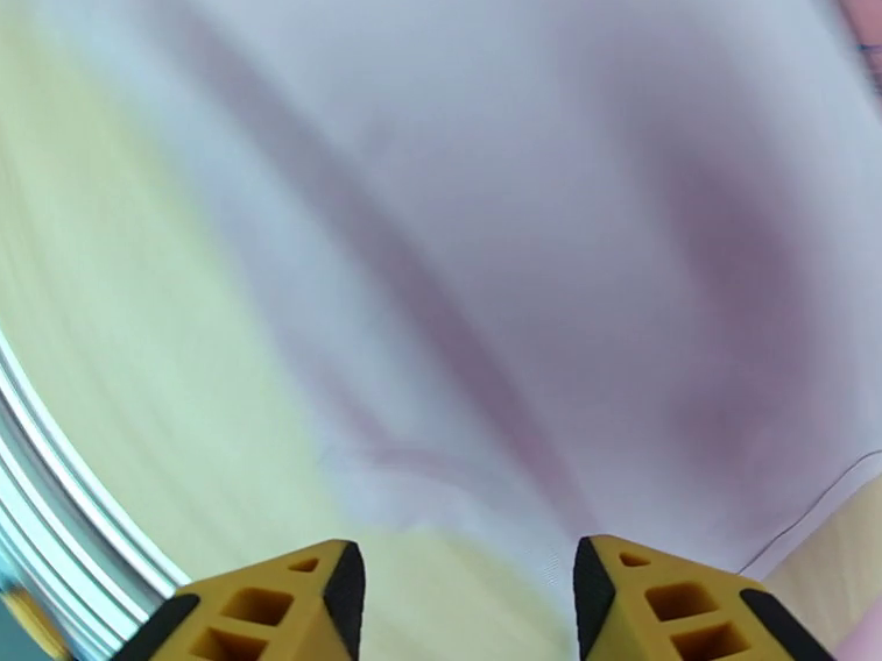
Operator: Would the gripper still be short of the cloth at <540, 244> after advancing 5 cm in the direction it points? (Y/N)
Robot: Y
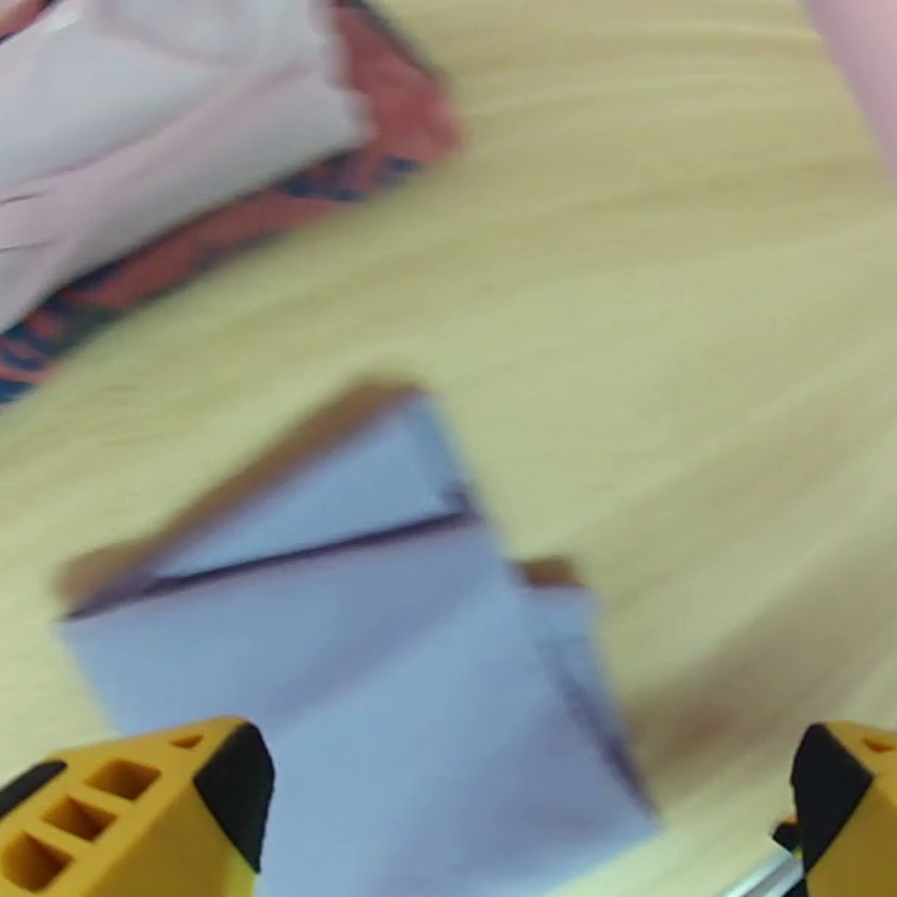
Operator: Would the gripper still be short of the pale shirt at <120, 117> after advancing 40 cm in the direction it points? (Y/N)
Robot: N
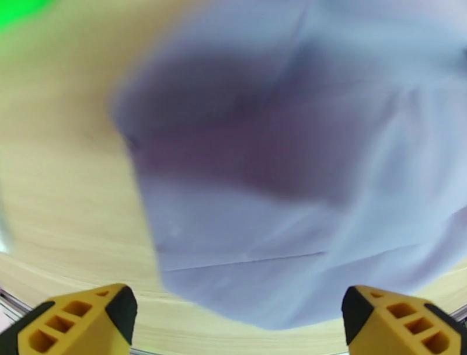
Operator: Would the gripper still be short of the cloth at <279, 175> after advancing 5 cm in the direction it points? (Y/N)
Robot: Y
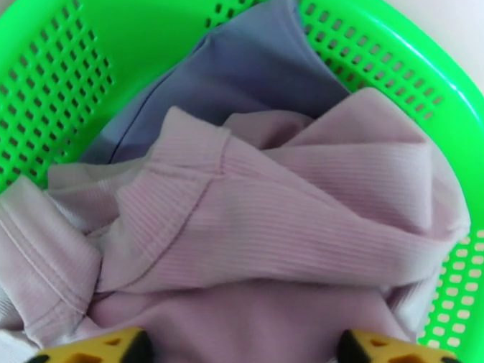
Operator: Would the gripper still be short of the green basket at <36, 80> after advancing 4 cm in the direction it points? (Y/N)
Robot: Y
